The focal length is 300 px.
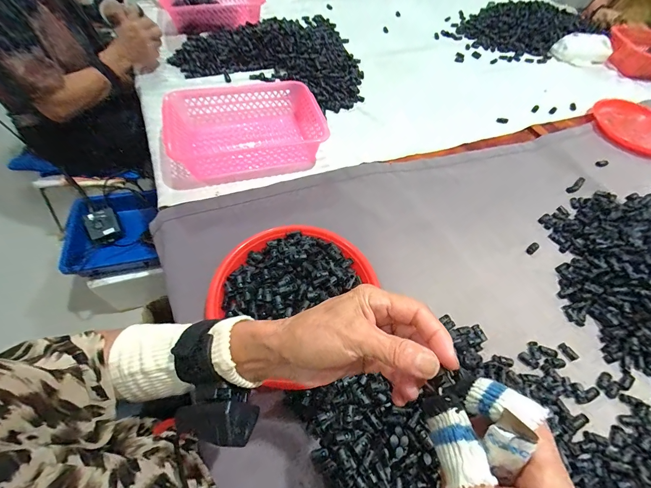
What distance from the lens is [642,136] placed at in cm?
80.7

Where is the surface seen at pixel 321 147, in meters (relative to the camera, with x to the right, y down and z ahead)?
(-0.010, -0.224, 0.703)

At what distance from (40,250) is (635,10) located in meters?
2.445

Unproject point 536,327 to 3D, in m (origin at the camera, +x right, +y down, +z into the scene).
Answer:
(0.344, 0.137, 0.496)

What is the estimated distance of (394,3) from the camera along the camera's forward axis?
1.184 m

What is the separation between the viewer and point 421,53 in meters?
1.001

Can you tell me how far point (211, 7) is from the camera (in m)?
0.877

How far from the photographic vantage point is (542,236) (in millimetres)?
613

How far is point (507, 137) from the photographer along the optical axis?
2.579ft

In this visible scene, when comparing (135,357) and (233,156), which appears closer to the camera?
(135,357)

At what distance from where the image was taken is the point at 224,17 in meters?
0.956

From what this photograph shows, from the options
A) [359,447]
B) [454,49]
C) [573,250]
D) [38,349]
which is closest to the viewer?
[38,349]

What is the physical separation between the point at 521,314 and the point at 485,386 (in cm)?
40.3

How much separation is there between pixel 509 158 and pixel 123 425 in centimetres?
88.7

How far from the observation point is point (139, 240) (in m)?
0.865

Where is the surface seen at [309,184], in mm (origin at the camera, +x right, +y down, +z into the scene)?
(-33, -124, 627)

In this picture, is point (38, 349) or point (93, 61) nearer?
point (38, 349)

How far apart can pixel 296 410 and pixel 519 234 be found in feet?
1.736

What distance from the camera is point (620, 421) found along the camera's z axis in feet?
1.406

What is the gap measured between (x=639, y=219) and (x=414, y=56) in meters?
0.763

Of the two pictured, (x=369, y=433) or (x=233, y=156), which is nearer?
(x=369, y=433)

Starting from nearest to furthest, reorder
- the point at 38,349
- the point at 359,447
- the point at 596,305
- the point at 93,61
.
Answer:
the point at 38,349, the point at 359,447, the point at 596,305, the point at 93,61

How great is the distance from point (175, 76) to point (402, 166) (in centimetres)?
67.2
